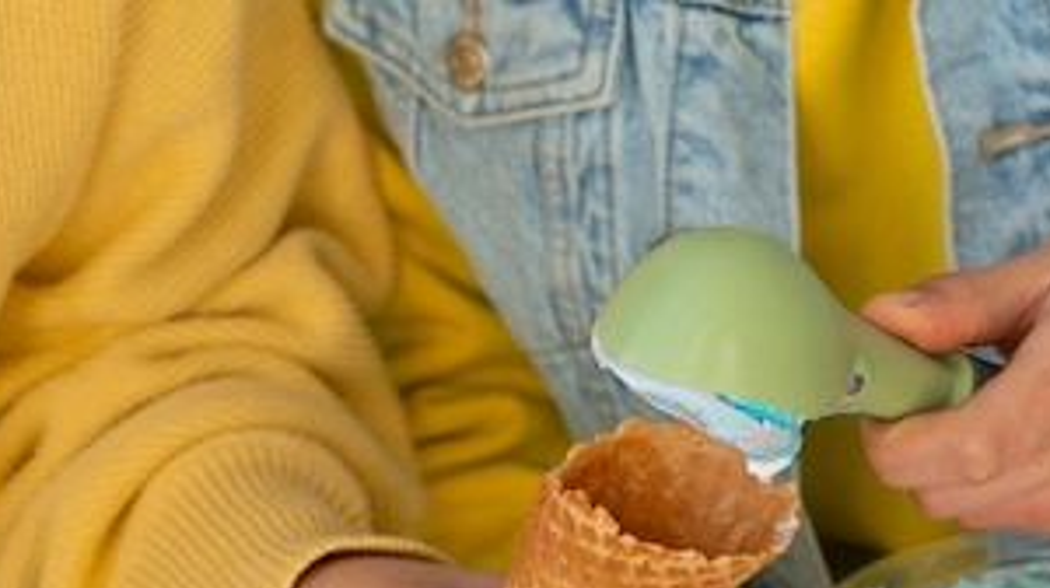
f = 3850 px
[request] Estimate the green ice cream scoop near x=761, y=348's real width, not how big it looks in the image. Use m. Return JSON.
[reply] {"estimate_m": 0.05}
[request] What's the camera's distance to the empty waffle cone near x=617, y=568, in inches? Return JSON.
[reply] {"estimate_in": 33}
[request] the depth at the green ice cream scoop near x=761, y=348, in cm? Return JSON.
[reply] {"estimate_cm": 88}
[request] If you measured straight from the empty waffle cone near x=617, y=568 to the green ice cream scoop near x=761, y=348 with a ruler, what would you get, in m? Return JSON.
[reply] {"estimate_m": 0.07}
